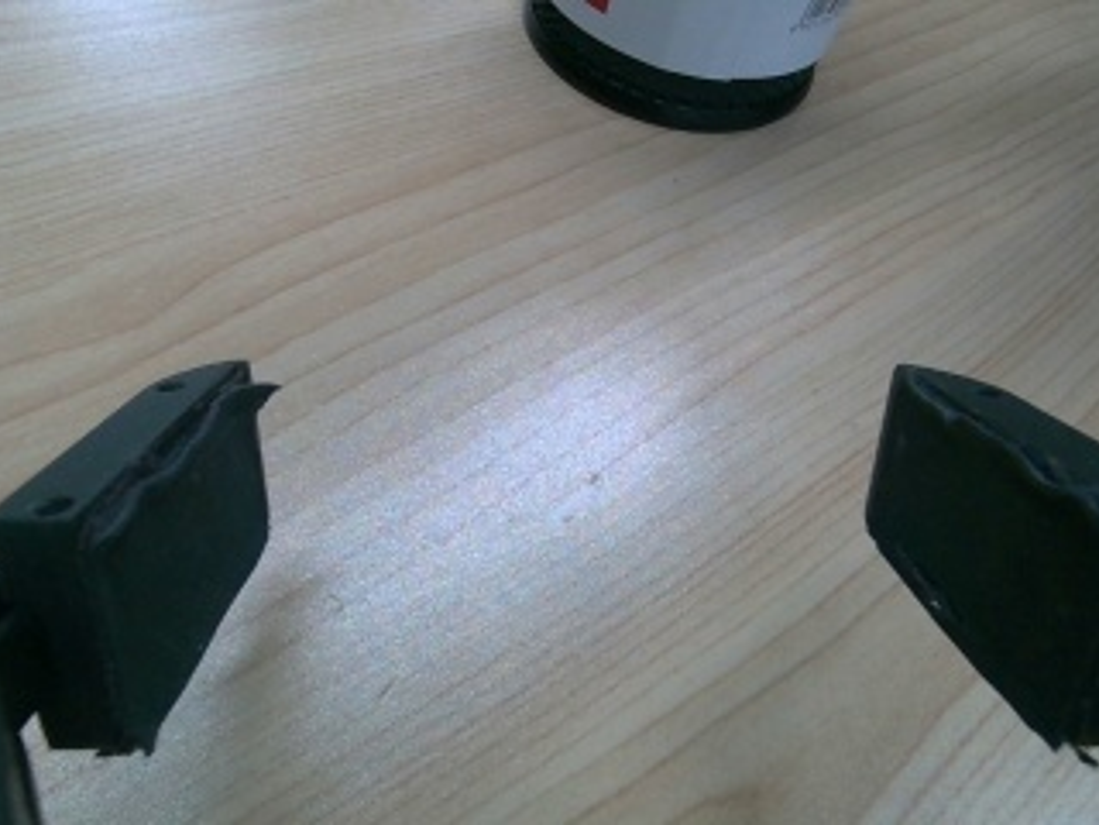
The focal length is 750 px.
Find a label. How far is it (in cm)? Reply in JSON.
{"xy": [705, 39], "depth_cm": 16.9}
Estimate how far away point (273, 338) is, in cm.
14.0
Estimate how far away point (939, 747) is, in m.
0.119
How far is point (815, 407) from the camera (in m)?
0.151
